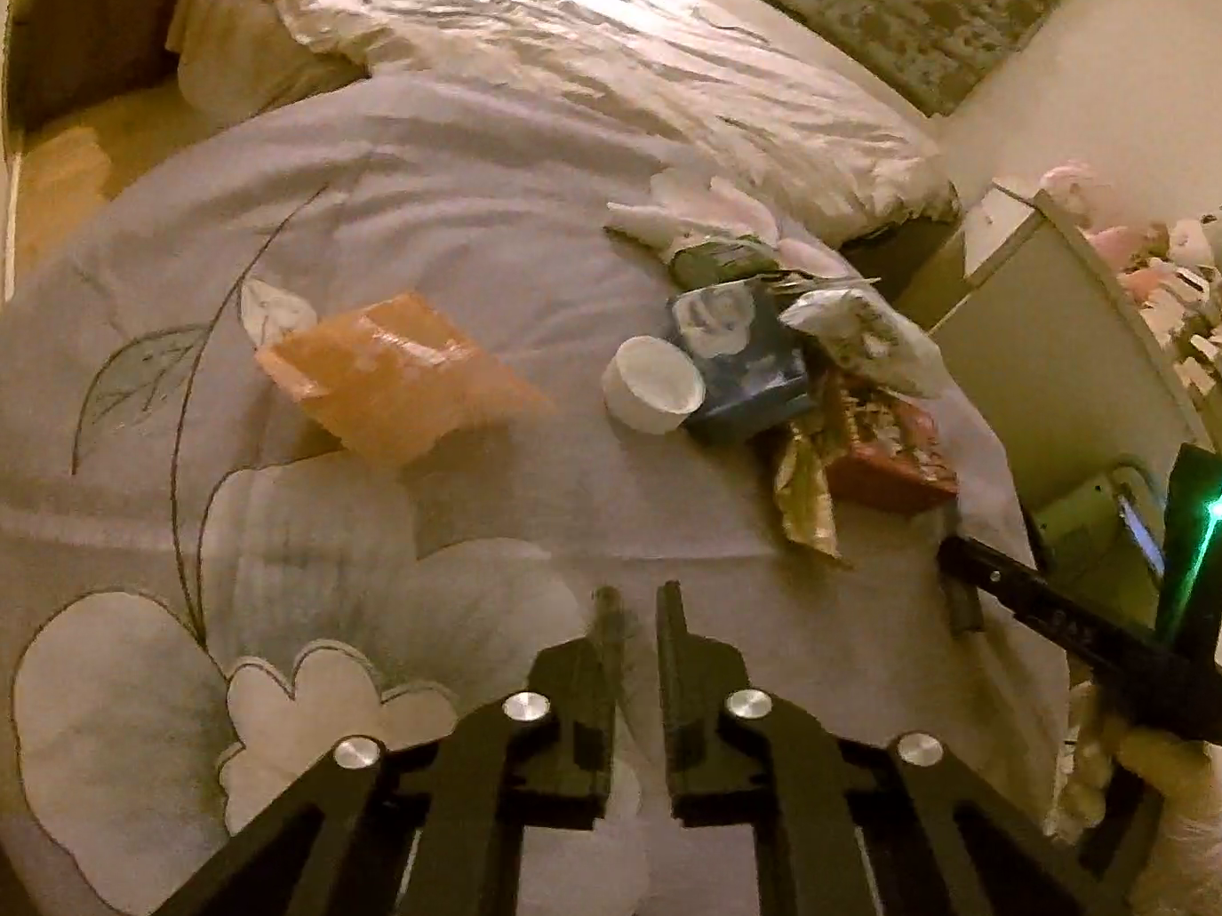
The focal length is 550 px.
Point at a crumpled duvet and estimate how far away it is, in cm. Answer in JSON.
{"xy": [563, 53], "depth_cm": 62.4}
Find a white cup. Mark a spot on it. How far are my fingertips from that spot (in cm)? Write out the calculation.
Where the fingertips would meet: at (637, 611), depth ≈ 13.1 cm
White cup: at (656, 386), depth ≈ 19.6 cm
Forward = object depth − fingertip depth = 19.6 − 13.1 = 6.5 cm
Right of the fingertips ≈ 0.6 cm
Down from the fingertips ≈ -6.4 cm
Total distance = √(forward² + right² + down²) = √(6.5² + 0.6² + (-6.4)²) = 9.1 cm
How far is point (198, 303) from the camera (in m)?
0.127
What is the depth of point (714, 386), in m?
0.211
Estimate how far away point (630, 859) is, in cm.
11.7
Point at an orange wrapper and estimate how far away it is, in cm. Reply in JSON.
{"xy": [394, 378], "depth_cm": 13.6}
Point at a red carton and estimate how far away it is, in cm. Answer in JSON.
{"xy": [896, 458], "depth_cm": 22.1}
